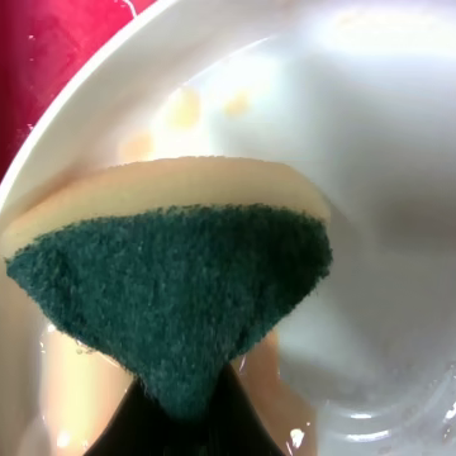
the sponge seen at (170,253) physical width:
4.7 cm
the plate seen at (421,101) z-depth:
8.8 cm
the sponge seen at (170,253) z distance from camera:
7.2 cm
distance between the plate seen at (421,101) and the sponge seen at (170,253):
6.4 cm
